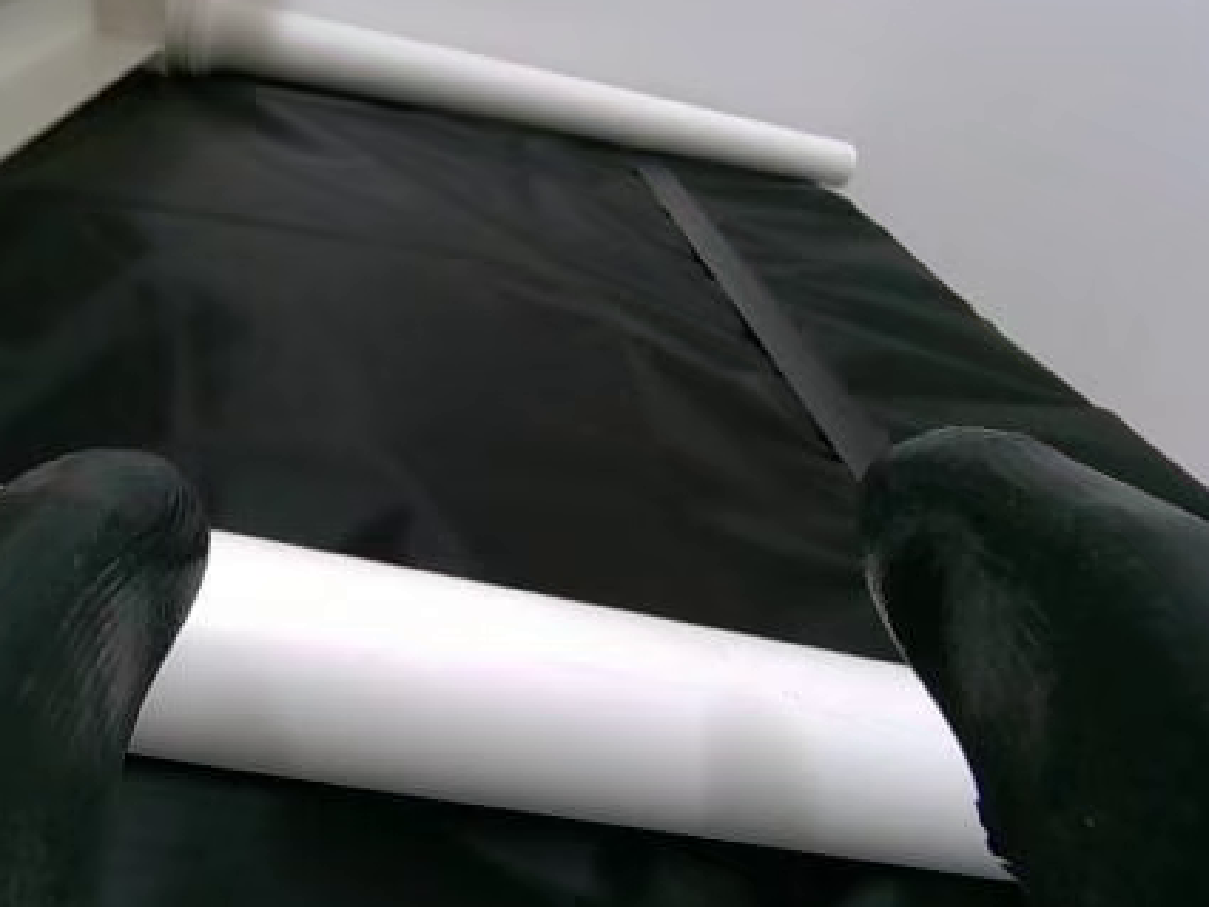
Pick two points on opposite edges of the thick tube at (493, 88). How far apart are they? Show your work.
Real span ≈ 37.0 cm
Opposite edges: (169, 24), (855, 161)
Span in pixels = √((855 - 169)² + (161 - 24)²) = 700 px
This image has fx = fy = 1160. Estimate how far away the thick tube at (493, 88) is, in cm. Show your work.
Distance = focal length · real span / span in pixels = 1160 · 37.0 / 700 = 61.3 cm
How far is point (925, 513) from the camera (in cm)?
8.9
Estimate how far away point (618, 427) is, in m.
0.292
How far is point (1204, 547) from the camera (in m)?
0.070
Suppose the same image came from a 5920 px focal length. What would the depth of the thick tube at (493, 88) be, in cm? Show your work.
Distance = focal length · real span / span in pixels = 5920 · 37.0 / 700 = 312.9 cm
